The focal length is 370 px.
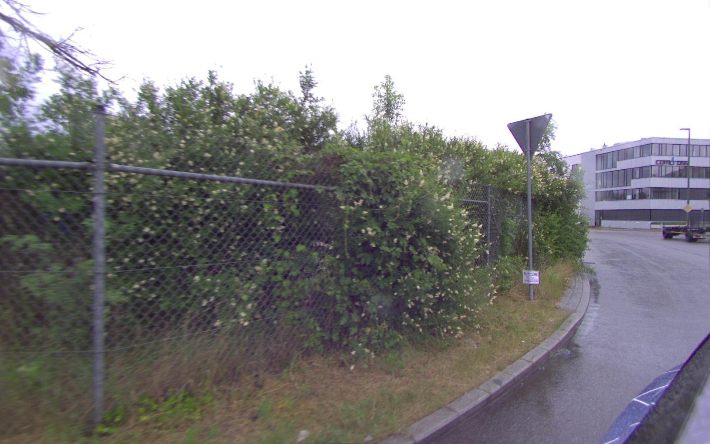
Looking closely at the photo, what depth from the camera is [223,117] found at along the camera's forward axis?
14.3 feet

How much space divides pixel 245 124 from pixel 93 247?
1792 millimetres

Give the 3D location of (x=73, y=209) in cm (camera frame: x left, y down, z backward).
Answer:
(232, -6, -308)

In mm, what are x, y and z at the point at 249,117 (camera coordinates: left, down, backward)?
(1060, -1012, -3855)

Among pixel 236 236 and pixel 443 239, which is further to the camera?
pixel 443 239

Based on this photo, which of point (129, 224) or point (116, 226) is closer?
point (116, 226)

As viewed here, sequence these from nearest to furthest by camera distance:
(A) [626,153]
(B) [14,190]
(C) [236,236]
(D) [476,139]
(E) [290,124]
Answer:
(B) [14,190] → (C) [236,236] → (E) [290,124] → (D) [476,139] → (A) [626,153]

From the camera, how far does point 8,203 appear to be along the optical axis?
119 inches

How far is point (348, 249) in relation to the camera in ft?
13.8

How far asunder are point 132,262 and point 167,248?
0.32m

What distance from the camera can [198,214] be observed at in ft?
11.8

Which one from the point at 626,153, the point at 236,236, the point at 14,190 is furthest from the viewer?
the point at 626,153

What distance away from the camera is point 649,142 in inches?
2411

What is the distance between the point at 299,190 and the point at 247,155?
65cm

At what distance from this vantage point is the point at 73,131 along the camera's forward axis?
309cm

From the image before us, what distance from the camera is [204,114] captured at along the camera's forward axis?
410cm

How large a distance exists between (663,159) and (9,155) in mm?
79451

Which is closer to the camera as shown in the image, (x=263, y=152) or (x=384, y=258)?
(x=263, y=152)

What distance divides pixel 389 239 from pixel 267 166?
4.74 feet

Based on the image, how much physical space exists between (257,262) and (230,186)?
768 millimetres

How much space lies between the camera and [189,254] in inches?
137

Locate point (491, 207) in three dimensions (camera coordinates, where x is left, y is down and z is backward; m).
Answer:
(-2.58, -0.18, -6.71)

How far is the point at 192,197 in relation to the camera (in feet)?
11.6
